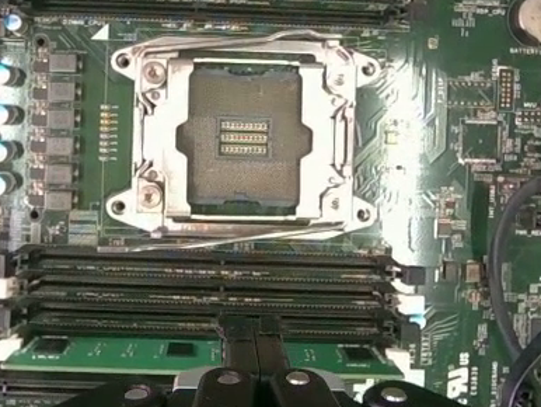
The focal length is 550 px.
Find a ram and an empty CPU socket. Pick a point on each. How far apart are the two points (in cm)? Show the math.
Ram: at (128, 355), depth ~ 19.4 cm
Empty CPU socket: at (247, 134), depth ~ 21.2 cm
Offset in the image plane ~ 8.9 cm
Depth offset = 21.2 - 19.4 = 1.8 cm
Total distance = sqrt(offset in the image plane**2 + depth offset**2) = sqrt(8.9**2 + 1.8**2) = 9.1 cm
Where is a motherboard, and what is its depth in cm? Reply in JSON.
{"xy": [452, 112], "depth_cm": 21.6}
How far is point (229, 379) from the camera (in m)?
0.104
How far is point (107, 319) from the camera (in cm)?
21.3
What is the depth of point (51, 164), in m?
0.209
